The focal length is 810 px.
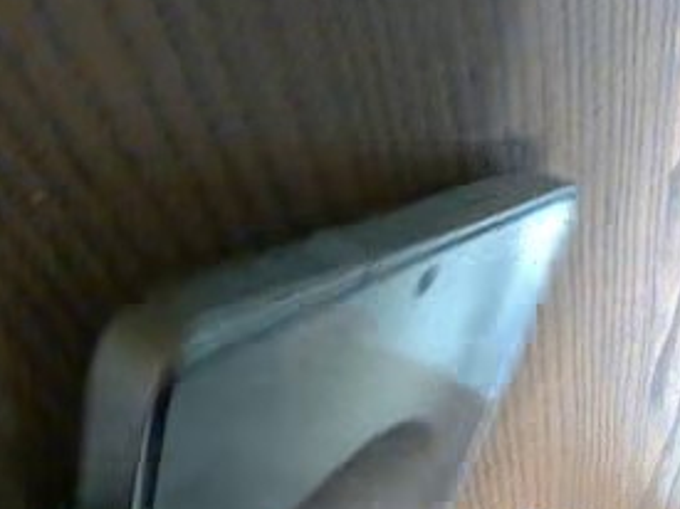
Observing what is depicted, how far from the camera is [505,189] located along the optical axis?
0.390 feet

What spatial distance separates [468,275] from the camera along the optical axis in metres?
0.111

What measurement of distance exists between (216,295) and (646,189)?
4.15 inches

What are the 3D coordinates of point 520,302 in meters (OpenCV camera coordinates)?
(0.030, 0.008, 0.134)

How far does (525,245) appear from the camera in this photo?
0.123 m

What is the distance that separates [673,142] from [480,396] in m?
0.061

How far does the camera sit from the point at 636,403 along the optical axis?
0.222 meters

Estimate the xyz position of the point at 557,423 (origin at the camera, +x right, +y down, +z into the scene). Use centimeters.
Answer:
(5.1, 4.0, 19.0)

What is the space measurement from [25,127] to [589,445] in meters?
0.185

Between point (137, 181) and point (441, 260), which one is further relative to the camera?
point (441, 260)

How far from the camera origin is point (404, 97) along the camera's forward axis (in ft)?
0.324

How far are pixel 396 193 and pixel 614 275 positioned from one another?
0.079 metres

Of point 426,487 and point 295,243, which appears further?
point 426,487

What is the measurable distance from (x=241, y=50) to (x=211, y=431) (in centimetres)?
3.8

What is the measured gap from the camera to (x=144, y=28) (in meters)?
0.071

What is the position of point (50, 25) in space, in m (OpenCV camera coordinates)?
(-0.024, -0.019, 0.066)

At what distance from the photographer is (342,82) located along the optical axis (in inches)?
3.57

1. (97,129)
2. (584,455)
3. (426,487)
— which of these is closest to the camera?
(97,129)

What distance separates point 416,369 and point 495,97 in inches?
1.54

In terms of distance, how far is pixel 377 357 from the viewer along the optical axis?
0.335ft

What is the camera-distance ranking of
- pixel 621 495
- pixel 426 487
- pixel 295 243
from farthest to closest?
pixel 621 495 → pixel 426 487 → pixel 295 243

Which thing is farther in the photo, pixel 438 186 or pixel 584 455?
pixel 584 455

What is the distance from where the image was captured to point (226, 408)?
0.268 ft
